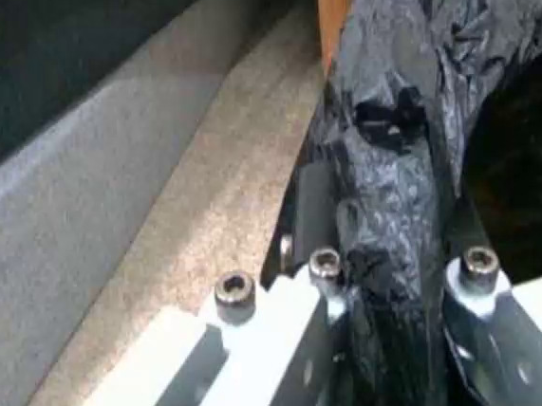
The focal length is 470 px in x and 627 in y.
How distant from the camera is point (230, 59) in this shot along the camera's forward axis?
90.1 centimetres

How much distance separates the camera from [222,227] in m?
0.643

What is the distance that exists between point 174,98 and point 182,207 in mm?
121

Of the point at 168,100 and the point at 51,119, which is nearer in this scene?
the point at 51,119

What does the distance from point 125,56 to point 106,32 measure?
0.120ft

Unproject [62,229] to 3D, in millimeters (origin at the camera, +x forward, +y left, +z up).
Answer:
(500, 208, -18)

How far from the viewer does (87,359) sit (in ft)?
1.769

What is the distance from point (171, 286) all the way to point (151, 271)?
0.115 feet

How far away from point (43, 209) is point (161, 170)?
227 millimetres

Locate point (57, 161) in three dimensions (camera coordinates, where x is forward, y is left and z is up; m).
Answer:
(0.478, 0.205, 0.031)

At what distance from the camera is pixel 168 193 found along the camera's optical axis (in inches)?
27.57

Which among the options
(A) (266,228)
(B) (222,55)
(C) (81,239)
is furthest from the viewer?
(B) (222,55)

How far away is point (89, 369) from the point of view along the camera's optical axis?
53.3 cm

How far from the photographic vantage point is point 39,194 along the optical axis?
18.28 inches

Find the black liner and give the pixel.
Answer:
[407, 130]

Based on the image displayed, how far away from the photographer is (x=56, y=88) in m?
0.460

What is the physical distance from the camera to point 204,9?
0.752m
